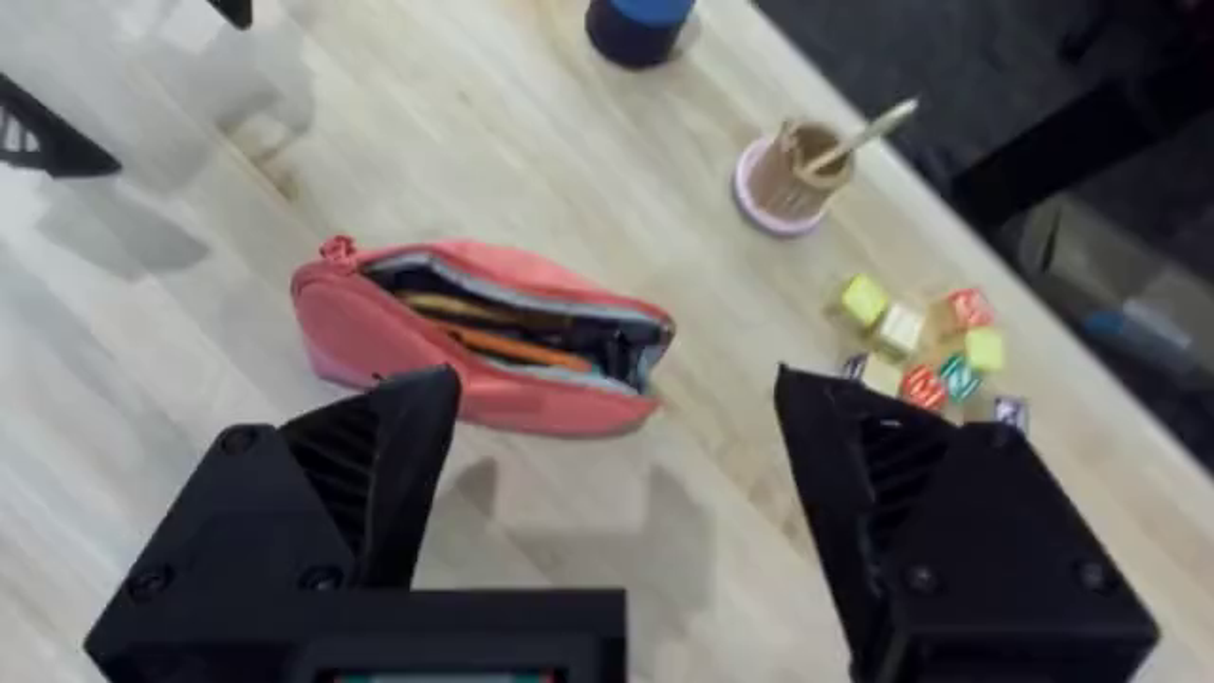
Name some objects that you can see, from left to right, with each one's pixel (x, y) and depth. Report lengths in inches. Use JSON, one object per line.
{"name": "wooden stick", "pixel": [425, 302], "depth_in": 15.3}
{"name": "orange pen", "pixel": [505, 346], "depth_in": 15.9}
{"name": "pink pencil case", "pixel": [533, 344], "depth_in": 16.3}
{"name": "pink coaster", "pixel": [754, 152], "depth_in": 21.3}
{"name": "brown cup", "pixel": [778, 183], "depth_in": 19.8}
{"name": "small colorful cube", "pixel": [864, 298], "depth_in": 20.4}
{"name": "small colorful cube", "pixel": [871, 370], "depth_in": 19.8}
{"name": "wooden stick", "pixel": [896, 116], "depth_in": 18.4}
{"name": "small colorful cube", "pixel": [900, 329], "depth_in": 20.4}
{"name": "small colorful cube", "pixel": [920, 386], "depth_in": 20.1}
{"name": "small colorful cube", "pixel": [958, 380], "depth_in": 20.5}
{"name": "small colorful cube", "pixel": [970, 310], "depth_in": 21.2}
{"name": "small colorful cube", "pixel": [983, 348], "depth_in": 21.0}
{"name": "small colorful cube", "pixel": [1013, 412], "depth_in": 20.6}

